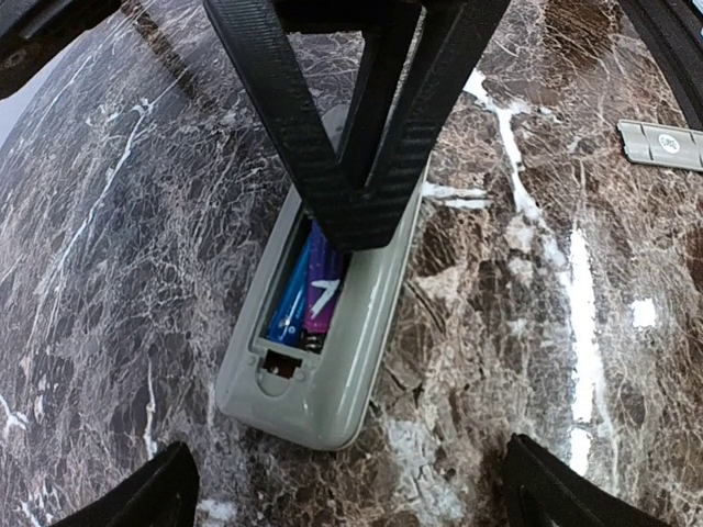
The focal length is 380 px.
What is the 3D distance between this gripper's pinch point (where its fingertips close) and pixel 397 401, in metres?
0.029

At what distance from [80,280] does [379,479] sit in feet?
0.624

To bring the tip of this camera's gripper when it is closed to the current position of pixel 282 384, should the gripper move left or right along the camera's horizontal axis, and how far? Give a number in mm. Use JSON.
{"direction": "left", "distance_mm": 20}

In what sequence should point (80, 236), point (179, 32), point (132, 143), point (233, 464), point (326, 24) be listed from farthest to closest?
point (179, 32)
point (132, 143)
point (80, 236)
point (233, 464)
point (326, 24)

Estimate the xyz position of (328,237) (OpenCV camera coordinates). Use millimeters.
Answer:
(-3, -6, 88)

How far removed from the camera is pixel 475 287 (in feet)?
0.403

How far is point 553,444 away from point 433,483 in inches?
1.56

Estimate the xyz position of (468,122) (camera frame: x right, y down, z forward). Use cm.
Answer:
(5.5, -6.2, 15.1)

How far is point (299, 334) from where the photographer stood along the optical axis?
0.373ft

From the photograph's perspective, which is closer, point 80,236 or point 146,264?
point 146,264

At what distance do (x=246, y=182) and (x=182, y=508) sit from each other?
5.45 inches

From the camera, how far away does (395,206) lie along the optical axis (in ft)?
0.283

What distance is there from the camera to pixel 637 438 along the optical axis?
0.086 meters

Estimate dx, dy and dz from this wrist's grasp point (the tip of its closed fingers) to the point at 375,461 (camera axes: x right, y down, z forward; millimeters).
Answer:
(8, 9, 16)

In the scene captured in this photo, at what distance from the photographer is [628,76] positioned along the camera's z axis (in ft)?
0.453

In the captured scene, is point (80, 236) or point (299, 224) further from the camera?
point (80, 236)

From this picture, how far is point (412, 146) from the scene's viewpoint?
7.8cm

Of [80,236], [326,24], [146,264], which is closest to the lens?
[326,24]

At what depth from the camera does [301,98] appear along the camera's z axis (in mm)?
69

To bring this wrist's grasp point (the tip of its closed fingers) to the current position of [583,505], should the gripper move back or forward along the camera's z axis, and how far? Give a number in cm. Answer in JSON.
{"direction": "back", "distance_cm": 4.0}

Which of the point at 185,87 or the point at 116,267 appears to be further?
the point at 185,87

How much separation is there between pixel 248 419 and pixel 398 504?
54 millimetres

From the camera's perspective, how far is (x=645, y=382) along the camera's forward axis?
0.092 m

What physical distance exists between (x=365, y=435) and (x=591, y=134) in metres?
0.151

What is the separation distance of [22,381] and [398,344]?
228 mm

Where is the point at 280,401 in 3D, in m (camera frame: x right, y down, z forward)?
(-0.018, 0.040, 0.104)

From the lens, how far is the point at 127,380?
0.481 ft
